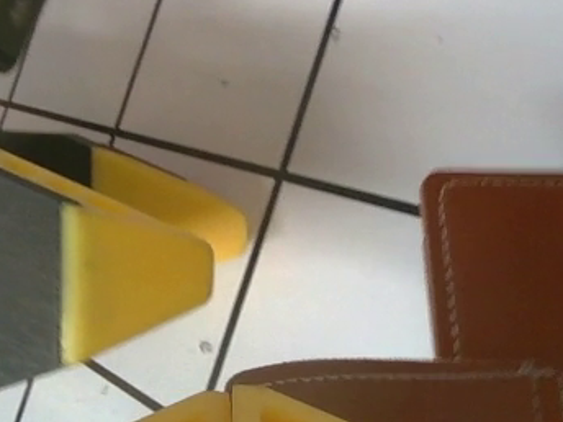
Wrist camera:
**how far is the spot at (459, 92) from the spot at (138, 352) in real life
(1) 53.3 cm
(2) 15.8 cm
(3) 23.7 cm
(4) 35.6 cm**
2

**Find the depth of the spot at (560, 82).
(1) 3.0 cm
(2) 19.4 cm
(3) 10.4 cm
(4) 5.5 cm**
2

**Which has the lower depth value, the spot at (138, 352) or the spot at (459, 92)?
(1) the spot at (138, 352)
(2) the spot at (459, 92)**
2

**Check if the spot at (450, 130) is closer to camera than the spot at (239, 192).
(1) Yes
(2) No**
1

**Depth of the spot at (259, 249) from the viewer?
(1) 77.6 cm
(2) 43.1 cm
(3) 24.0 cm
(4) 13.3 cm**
3

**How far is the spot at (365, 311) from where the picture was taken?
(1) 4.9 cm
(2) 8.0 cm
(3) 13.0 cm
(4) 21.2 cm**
4

